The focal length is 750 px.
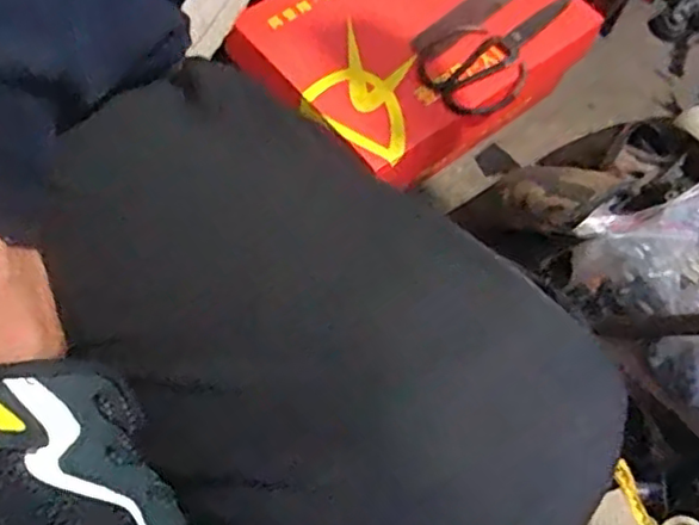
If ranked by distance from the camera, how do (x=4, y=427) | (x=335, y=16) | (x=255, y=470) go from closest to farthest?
(x=4, y=427)
(x=255, y=470)
(x=335, y=16)

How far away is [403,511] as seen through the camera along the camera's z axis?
10.09 inches

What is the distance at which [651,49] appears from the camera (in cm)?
85.9

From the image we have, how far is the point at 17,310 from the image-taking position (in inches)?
9.91

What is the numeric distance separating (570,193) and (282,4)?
31.3cm

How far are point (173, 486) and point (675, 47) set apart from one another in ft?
2.625

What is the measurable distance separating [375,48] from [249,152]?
42.6 cm

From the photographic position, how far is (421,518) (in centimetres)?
25.5

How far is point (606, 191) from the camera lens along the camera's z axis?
0.650 m

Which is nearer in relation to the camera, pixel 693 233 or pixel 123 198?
pixel 123 198

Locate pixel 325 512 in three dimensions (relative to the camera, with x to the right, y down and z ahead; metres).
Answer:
(-0.009, 0.087, 0.263)

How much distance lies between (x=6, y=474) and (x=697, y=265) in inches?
22.01

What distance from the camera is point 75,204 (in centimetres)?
27.9

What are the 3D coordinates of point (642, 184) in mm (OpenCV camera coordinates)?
(255, -69, 680)

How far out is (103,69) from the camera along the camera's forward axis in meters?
0.278

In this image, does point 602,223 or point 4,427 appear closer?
point 4,427

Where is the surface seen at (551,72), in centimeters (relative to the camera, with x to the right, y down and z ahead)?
(20.2, -19.2, 77.5)

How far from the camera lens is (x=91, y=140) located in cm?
29.1

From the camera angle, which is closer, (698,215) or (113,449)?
(113,449)

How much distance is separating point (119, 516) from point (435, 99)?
1.634 ft

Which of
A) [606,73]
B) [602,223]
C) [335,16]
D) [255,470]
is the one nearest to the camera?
[255,470]

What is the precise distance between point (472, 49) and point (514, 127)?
5.63 inches

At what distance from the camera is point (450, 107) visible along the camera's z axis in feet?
2.200
